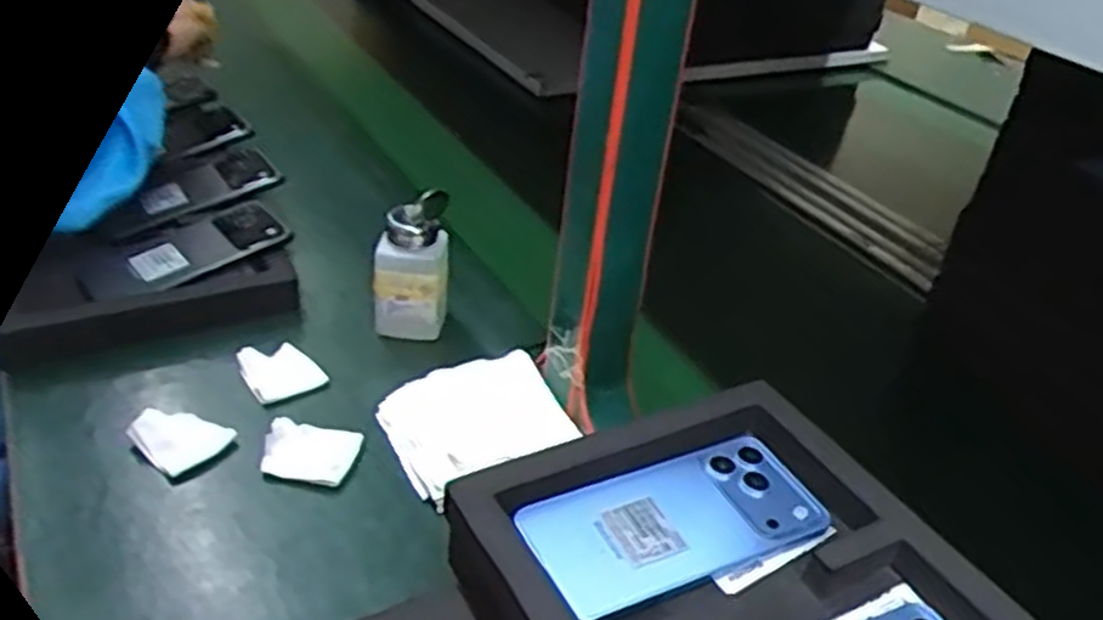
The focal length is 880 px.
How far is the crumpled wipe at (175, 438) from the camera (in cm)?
57.6
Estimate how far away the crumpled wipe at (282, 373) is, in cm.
64.3
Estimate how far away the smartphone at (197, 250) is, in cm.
70.8
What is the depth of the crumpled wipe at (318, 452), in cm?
58.2
